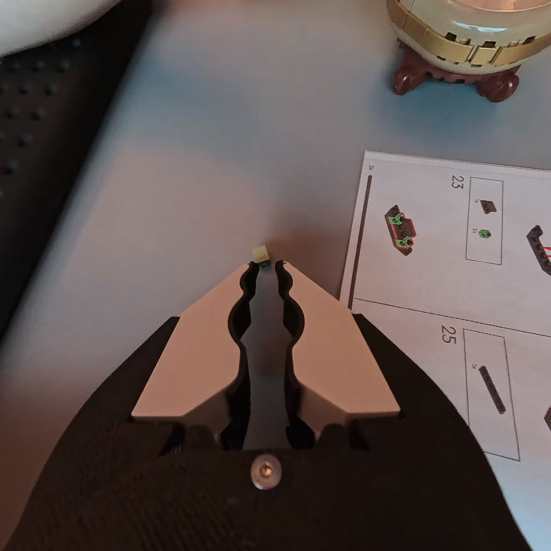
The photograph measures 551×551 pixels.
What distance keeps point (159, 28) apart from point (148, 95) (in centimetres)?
7.4

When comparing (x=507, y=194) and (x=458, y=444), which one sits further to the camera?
(x=507, y=194)

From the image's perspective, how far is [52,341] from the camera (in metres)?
0.157

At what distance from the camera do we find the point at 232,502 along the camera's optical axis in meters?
0.044

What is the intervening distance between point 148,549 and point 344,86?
0.817 ft

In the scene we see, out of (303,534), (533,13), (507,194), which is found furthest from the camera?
(507,194)

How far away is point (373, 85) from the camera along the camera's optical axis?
19.6 centimetres

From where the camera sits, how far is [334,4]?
0.739ft

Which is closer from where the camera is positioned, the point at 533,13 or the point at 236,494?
the point at 236,494

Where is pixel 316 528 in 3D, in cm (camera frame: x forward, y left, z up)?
(4.2, -0.7, -4.1)

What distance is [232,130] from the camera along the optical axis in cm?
19.5

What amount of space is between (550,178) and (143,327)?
0.840 ft

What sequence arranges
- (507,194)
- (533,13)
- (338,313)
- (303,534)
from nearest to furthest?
1. (303,534)
2. (338,313)
3. (533,13)
4. (507,194)

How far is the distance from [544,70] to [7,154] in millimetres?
362

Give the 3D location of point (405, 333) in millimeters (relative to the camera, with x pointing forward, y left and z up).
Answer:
(139, -68, -31)

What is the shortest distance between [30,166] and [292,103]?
18.1cm

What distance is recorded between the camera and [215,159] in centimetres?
18.9

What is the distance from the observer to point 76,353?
0.505 ft

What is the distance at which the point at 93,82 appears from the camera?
0.198m

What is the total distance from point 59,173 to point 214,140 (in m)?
0.106

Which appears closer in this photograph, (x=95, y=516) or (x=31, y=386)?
(x=95, y=516)

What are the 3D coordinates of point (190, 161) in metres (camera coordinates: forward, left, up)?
(0.190, 0.060, 0.080)

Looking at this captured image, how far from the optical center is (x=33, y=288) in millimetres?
170
